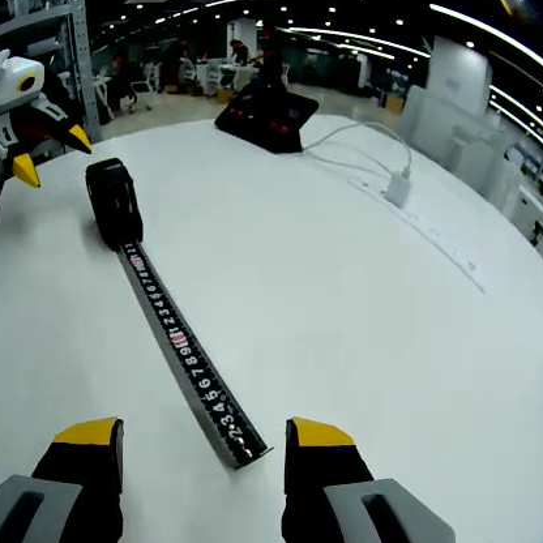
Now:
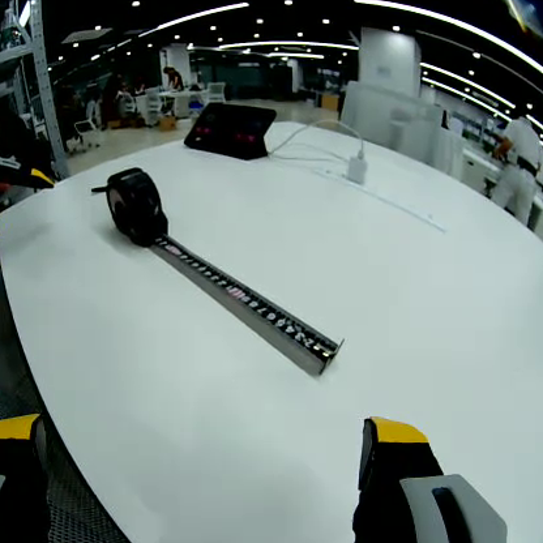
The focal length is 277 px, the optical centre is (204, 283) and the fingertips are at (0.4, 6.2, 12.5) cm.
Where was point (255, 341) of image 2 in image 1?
[181, 406]
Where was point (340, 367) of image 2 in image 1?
[263, 470]
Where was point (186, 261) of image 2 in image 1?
[143, 281]
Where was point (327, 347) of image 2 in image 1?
[255, 444]
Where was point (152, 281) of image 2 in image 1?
[105, 293]
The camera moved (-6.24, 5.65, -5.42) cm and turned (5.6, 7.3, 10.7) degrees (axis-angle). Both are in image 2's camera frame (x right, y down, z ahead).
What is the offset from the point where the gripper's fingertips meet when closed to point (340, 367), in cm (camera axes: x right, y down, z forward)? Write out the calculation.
Match in image 1: (263, 470)
Lens distortion: too large to triangulate
Estimated depth: about 18.5 cm
Right of the camera: about 10.3 cm
Down from the camera: about 6.4 cm
Offset = (right, down, depth) - fingertips = (10.3, 6.4, 18.5) - (0.4, 6.2, 12.5) = (9.9, 0.2, 6.0) cm
Between the fingers? no
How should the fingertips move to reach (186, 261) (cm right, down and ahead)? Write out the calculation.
Match in image 1: (143, 281)
Lens distortion: small
With the camera's turn undone = (143, 281) rotated by (-5.6, -7.3, -10.7) degrees = (108, 324)
Shift in x = 108 - 186 = -78 px
Pixels from centre = 108 - 204 = -96 px
Depth = (focal length * move right - pixels from centre * move ahead) / shift = (277 * (-6.24) - (-96) * (-5.42)) / (-78) = (-1728.48 - 520.32) / (-78) = -2248.8 / (-78) = 28.8 cm
Right of the camera = (x - centre x) * depth / focal length = (186 - 204) * 28.8 / 277 = -1.9 cm
Down from the camera = (y - centre y) * depth / focal length = (261 - 283) * 28.8 / 277 = -2.3 cm
Offset = (right, down, depth) - fingertips = (-1.9, -2.3, 28.8) - (0.4, 6.2, 12.5) = (-2.3, -8.5, 16.3) cm
Between the fingers? no
